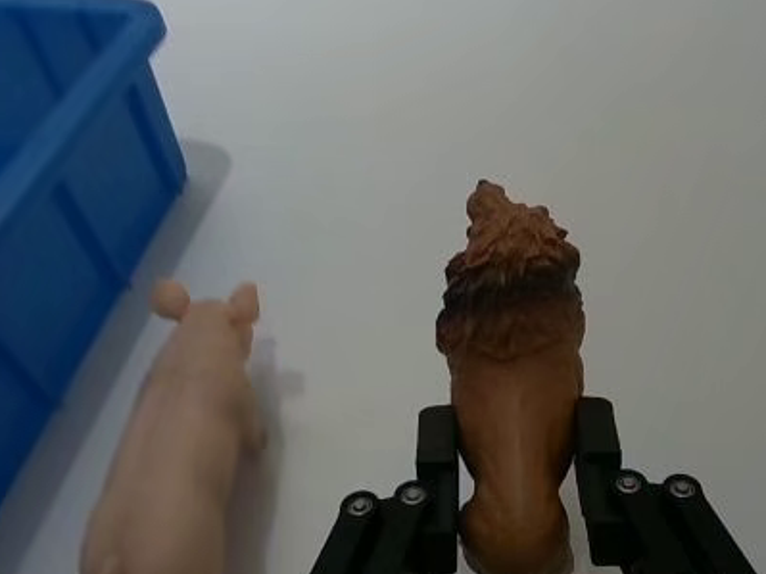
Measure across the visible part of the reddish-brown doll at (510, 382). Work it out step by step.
Physical size ≈ 2.8 cm
Edges: (452, 382), (582, 382)
Apparent size = 582 - 452 = 130 px
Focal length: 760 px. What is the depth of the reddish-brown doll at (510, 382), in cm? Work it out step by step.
Depth = focal length × physical size / apparent size = 760 × 2.8 / 130 = 16.4 cm
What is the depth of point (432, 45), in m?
0.361
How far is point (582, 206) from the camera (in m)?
0.296
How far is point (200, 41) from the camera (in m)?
0.362
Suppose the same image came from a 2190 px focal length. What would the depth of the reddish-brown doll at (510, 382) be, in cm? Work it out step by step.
Depth = focal length × physical size / apparent size = 2190 × 2.8 / 130 = 47.2 cm
